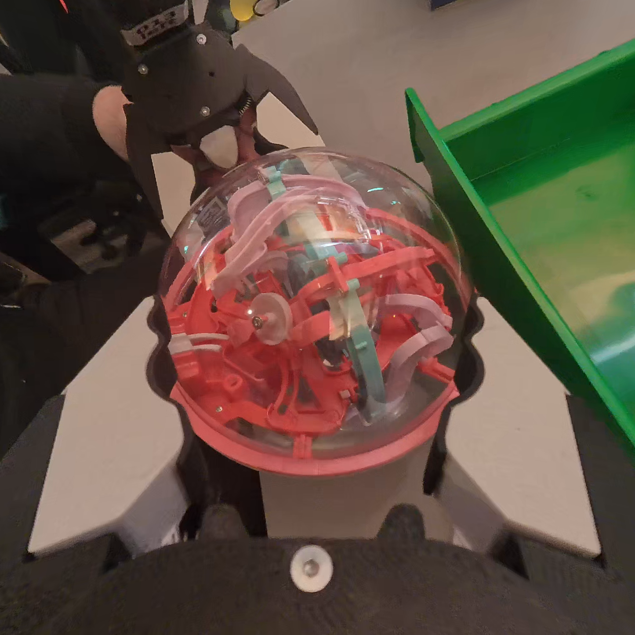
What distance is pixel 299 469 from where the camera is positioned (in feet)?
0.45

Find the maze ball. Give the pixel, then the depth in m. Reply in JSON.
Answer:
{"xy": [314, 313], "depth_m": 0.137}

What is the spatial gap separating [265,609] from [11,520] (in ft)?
0.15

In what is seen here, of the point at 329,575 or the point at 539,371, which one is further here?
the point at 539,371

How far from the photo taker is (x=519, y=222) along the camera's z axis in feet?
0.89

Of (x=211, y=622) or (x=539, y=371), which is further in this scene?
(x=539, y=371)

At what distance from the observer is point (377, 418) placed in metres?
0.14

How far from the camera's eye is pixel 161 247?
1.450ft

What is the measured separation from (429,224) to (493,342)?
63 mm

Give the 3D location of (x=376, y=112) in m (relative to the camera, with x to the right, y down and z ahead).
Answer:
(0.064, -0.217, 0.380)

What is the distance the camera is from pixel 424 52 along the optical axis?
394mm

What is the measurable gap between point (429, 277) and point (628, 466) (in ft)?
0.28

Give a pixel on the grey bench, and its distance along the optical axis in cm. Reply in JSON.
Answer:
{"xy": [350, 52], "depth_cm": 44.0}

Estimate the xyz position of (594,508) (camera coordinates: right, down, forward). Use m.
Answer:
(0.048, 0.033, 0.061)

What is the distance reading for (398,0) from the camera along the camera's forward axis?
1.483 feet

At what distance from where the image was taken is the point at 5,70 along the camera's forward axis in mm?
2966

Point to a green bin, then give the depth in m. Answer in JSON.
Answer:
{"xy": [578, 221], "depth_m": 0.255}

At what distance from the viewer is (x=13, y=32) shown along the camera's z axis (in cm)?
73.9

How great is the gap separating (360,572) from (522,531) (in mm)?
29
